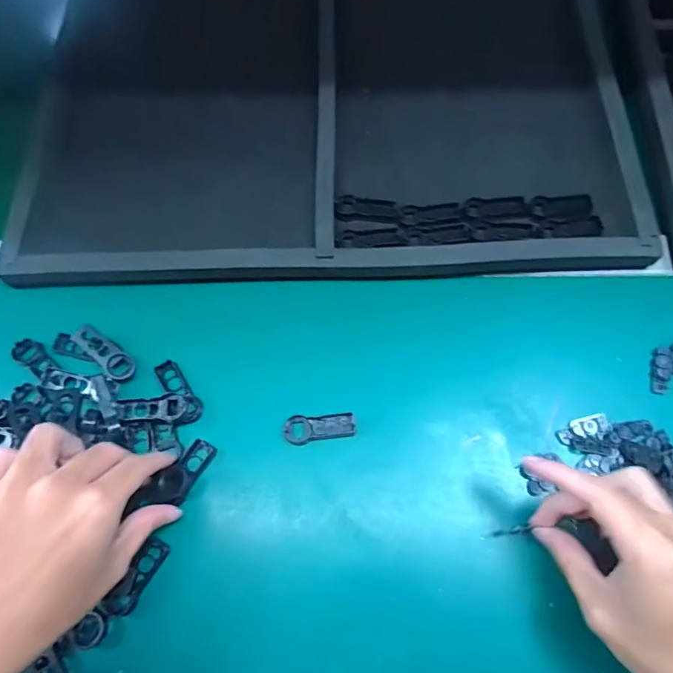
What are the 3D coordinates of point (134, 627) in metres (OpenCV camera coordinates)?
(-0.140, 0.203, 0.297)

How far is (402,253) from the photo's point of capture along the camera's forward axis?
1.267ft

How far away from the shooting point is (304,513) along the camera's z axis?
326mm

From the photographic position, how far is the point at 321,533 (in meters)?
0.318

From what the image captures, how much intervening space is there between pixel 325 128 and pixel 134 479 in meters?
0.350

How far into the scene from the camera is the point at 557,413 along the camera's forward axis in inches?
13.72

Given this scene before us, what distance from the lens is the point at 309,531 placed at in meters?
0.320

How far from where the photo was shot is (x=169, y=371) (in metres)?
0.374

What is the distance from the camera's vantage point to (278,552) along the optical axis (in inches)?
12.43

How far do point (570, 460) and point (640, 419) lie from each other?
6.3cm

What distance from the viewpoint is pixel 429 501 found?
32.2cm

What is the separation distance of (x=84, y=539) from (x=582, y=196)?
0.455 metres

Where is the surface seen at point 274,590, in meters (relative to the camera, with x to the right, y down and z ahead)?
(-0.045, 0.183, 0.307)

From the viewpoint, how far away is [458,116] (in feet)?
1.570

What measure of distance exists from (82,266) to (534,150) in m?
0.412

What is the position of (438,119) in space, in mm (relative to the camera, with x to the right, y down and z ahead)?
(102, -208, 479)

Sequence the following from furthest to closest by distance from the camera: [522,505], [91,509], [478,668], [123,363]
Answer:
[123,363]
[522,505]
[478,668]
[91,509]

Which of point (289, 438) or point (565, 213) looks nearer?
point (289, 438)

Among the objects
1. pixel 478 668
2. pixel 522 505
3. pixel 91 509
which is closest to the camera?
pixel 91 509

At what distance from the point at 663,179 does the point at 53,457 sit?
1.691 feet

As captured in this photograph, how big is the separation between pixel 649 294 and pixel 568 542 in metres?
0.236

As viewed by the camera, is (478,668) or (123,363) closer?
(478,668)

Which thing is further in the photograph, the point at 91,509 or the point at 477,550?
the point at 477,550
